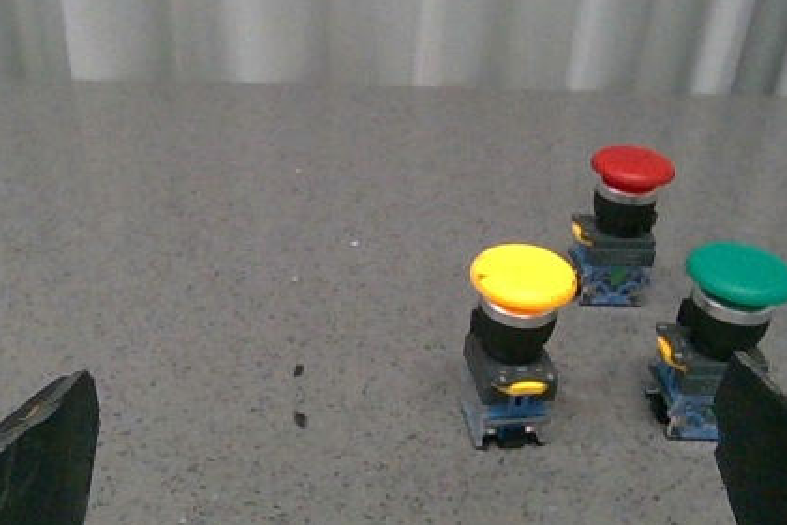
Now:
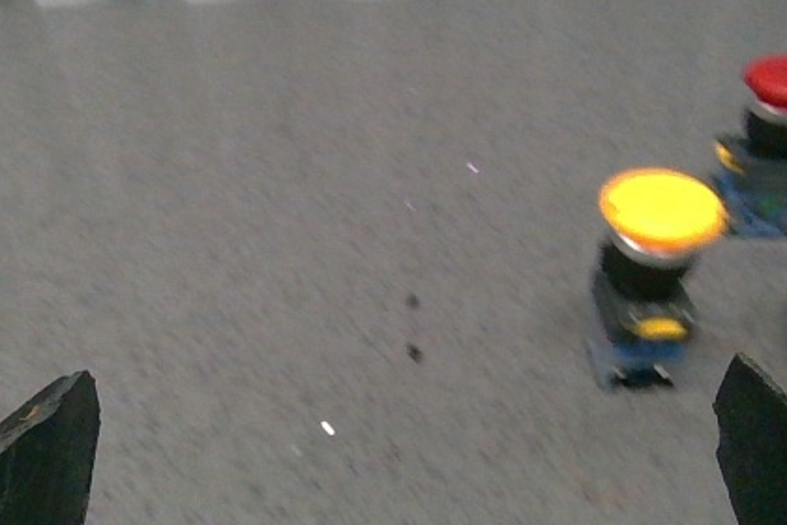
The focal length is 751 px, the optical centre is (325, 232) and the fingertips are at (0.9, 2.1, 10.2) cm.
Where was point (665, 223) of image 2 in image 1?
[527, 289]
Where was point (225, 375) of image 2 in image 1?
[111, 448]
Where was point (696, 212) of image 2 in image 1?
[554, 280]
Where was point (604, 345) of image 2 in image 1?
[477, 407]
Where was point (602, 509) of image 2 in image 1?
out of view
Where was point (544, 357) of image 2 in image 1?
[423, 420]
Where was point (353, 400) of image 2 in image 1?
[240, 468]
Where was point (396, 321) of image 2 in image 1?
[282, 389]
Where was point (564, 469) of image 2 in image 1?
out of view
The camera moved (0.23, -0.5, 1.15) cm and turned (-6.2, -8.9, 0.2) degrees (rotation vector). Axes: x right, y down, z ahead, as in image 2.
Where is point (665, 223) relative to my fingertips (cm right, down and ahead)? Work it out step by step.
In image 1: (527, 289)
Lens distortion: small, but the shift is too small to rely on once the turn is undone
Depth ≈ 23.9 cm
Right of the camera = (x - centre x) * depth / focal length = (665 - 325) * 23.9 / 751 = 10.8 cm
Down from the camera = (y - centre y) * depth / focal length = (223 - 232) * 23.9 / 751 = -0.3 cm
From the fingertips = (right, down, depth) - fingertips = (10.8, -0.3, 23.9) - (0.9, 2.1, 10.2) = (9.9, -2.4, 13.7) cm
If I closed now, would that point be between the fingertips? no
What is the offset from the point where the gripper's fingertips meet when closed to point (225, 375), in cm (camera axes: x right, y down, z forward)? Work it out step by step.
In image 1: (111, 448)
Lens distortion: small
Corrected for the turn = (111, 448) rotated by (6.2, 8.9, -0.2) degrees = (237, 358)
Shift in y = 358 - 375 = -17 px
Pixels from centre = 358 - 232 = 126 px
Depth = (focal length * move down - pixels from centre * move ahead) / shift = (751 * (-0.5) - 126 * 1.15) / (-17) = (-375.5 - 144.9) / (-17) = -520.4 / (-17) = 30.6 cm
Right of the camera = (x - centre x) * depth / focal length = (225 - 325) * 30.6 / 751 = -4.1 cm
Down from the camera = (y - centre y) * depth / focal length = (375 - 232) * 30.6 / 751 = 5.8 cm
From the fingertips = (right, down, depth) - fingertips = (-4.1, 5.8, 30.6) - (0.9, 2.1, 10.2) = (-5.0, 3.7, 20.4) cm
If I closed now, would that point be between the fingertips? no
